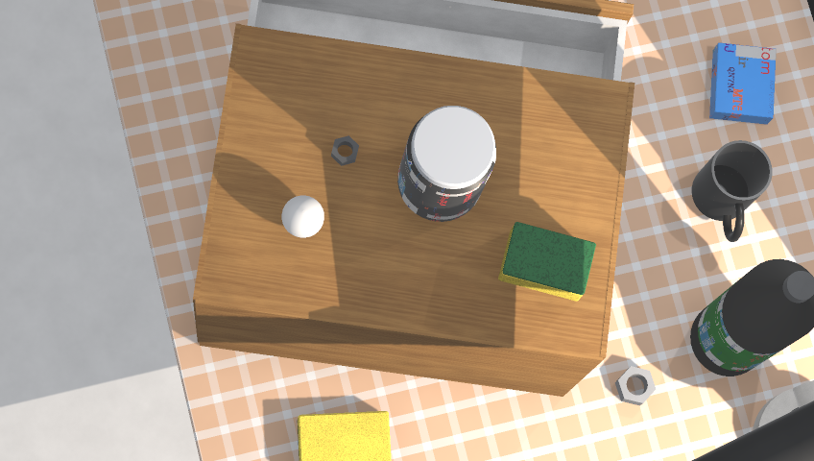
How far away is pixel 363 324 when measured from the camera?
79.53 inches

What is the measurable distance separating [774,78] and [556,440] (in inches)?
19.72

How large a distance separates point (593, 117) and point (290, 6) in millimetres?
372

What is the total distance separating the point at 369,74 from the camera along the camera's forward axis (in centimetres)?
208.0

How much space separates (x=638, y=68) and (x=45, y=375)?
116.9 centimetres

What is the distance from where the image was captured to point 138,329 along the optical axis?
122.50 inches

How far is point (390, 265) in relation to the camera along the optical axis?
6.680 ft

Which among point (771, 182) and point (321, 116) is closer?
point (321, 116)

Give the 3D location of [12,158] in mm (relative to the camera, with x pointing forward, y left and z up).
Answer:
(3156, 622, 113)

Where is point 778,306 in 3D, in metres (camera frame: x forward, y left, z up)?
(2.039, -0.378, -0.078)

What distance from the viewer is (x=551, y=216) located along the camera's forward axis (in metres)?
2.062

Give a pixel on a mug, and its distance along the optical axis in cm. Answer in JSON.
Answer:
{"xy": [731, 184], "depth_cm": 234.8}

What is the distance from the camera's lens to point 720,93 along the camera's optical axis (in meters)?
2.346

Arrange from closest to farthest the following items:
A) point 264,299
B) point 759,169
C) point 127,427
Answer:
point 264,299 → point 759,169 → point 127,427

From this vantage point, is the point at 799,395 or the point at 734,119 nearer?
the point at 799,395

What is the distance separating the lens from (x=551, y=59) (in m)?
2.229

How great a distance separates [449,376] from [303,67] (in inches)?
15.80

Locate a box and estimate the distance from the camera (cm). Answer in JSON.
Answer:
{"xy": [743, 84], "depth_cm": 235.1}

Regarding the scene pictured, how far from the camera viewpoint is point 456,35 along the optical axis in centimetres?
222.6
